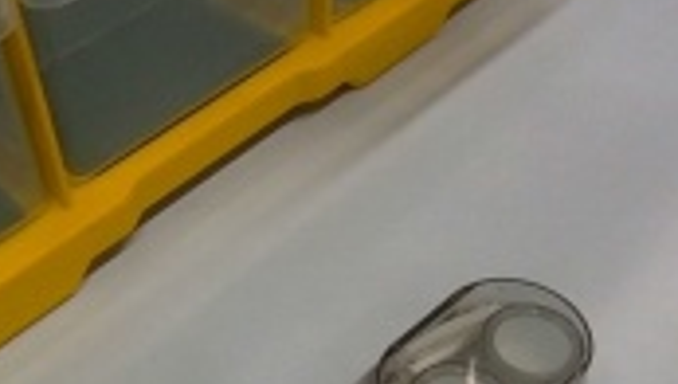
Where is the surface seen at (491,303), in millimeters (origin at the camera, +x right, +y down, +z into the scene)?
(41, 31, 242)

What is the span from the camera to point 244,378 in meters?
0.240

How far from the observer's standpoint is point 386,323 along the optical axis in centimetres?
25.7

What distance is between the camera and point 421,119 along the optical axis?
1.082 ft

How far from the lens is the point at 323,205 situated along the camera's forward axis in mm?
294

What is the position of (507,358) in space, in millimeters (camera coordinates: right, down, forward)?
(43, 44, 228)

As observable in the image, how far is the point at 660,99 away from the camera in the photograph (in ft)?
1.114

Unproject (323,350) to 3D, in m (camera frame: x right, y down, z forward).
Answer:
(-0.005, 0.047, 0.248)

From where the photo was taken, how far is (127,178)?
0.268 meters

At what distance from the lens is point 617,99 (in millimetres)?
339

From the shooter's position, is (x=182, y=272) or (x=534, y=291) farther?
(x=182, y=272)

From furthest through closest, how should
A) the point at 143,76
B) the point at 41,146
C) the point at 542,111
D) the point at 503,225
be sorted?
1. the point at 542,111
2. the point at 503,225
3. the point at 143,76
4. the point at 41,146

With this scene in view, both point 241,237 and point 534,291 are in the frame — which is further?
point 241,237

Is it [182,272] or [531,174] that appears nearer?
[182,272]

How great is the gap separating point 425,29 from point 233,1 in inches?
4.06

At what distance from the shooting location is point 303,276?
27.0 centimetres

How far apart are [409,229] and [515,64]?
0.339ft

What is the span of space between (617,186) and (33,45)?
195 millimetres

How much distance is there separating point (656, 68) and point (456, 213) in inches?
4.54

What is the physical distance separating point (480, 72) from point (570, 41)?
43 millimetres

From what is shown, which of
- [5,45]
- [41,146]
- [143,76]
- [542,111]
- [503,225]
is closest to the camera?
[5,45]

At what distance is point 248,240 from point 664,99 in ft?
0.544

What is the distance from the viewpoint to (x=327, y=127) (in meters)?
0.327
